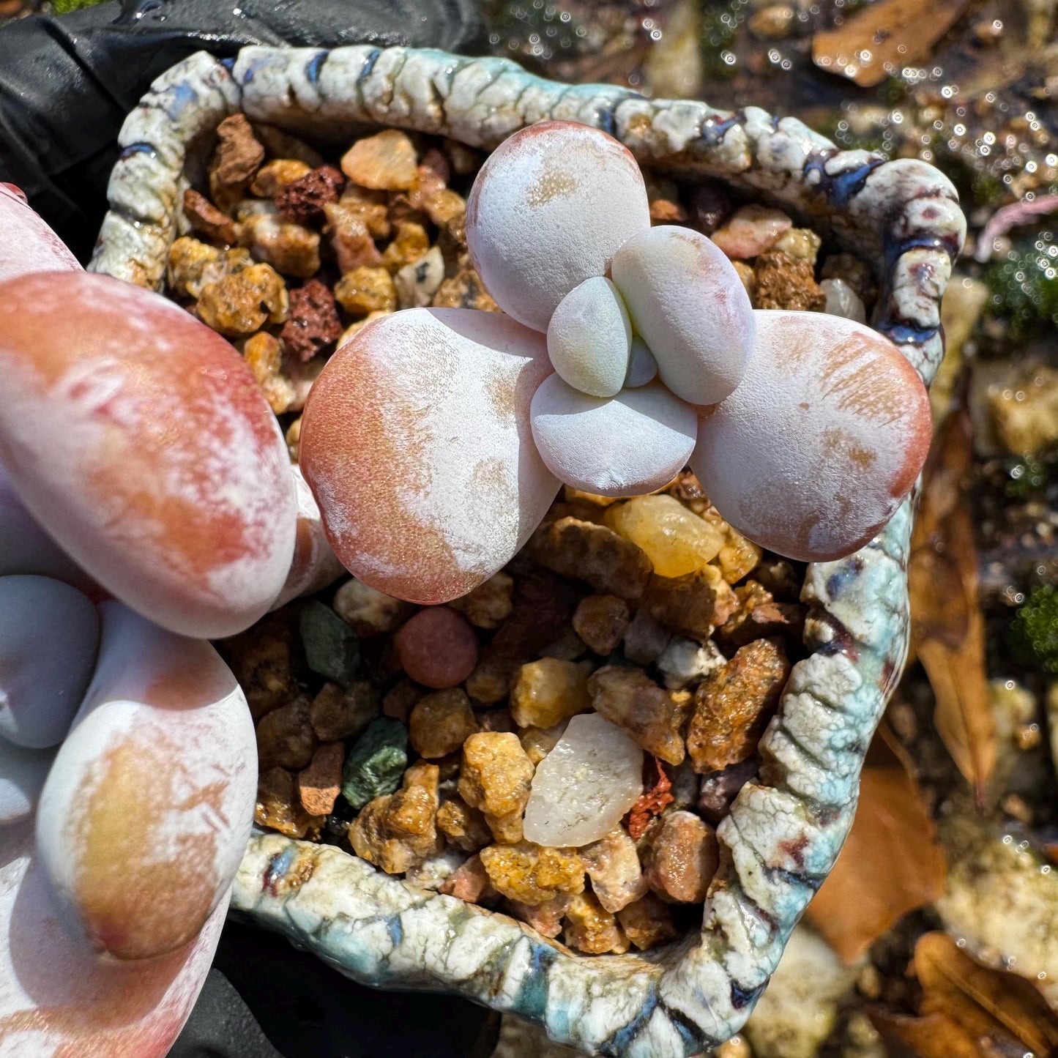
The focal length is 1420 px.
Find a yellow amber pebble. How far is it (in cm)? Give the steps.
Position in the image: (665, 534)
Edge pixels: (608, 507), (715, 556)
Size in the image = sqrt((715 - 608)^2 + (556 - 507)^2) = 118 px
Physical size: about 1.1 cm
Depth = focal length * physical size / size in the image = 1420 * 1.1 / 118 = 13.2 cm
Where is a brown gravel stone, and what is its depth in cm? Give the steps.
Position in the image: (736, 706)
Edge pixels: (697, 770), (777, 639)
Size in the image = sqrt((777 - 697)^2 + (770 - 639)^2) = 153 px
Physical size: about 1.4 cm
Depth = focal length * physical size / size in the image = 1420 * 1.4 / 153 = 13.0 cm
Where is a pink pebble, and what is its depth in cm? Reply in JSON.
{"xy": [437, 648], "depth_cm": 13.3}
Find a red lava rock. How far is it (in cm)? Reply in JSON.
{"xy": [311, 321], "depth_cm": 14.4}
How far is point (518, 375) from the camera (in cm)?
11.3
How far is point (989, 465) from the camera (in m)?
0.174
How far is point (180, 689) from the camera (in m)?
0.101
